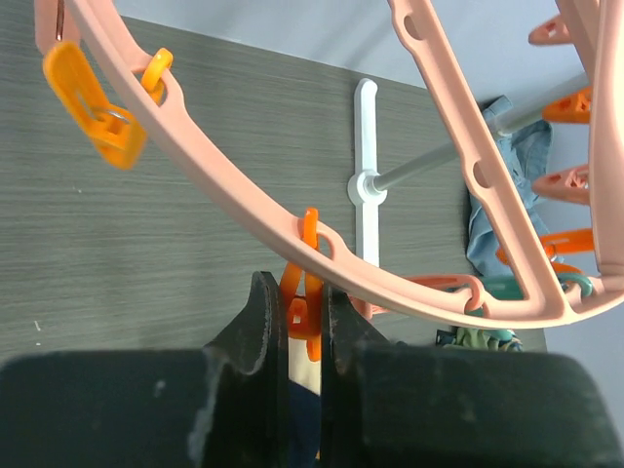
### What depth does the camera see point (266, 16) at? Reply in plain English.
The camera sees point (266, 16) at a depth of 0.501 m.

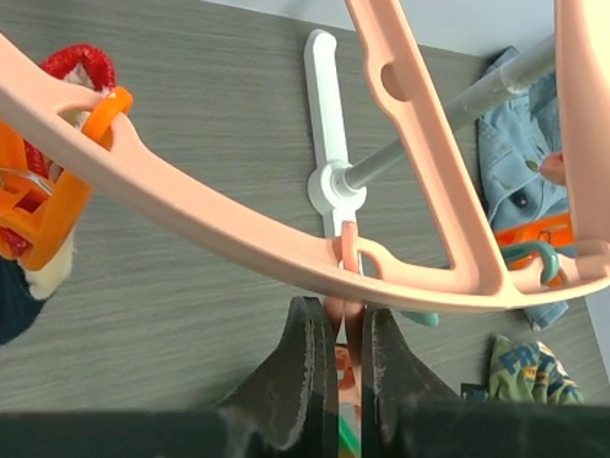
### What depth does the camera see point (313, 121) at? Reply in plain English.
The camera sees point (313, 121) at a depth of 0.623 m.

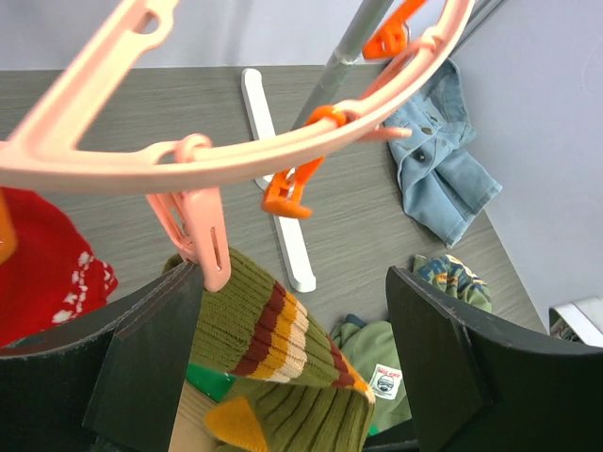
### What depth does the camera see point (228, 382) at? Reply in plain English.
The camera sees point (228, 382) at a depth of 0.436 m.

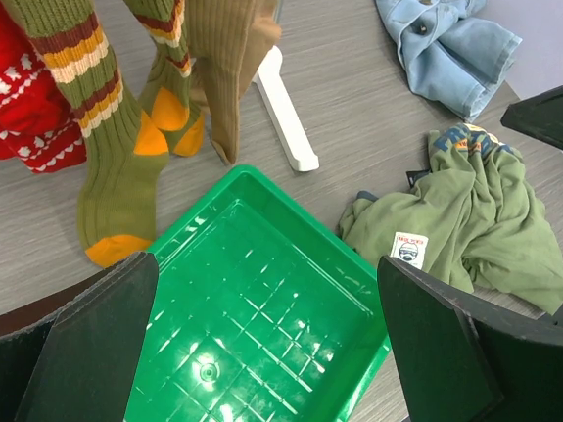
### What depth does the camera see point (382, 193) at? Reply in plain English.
The camera sees point (382, 193) at a depth of 0.531 m.

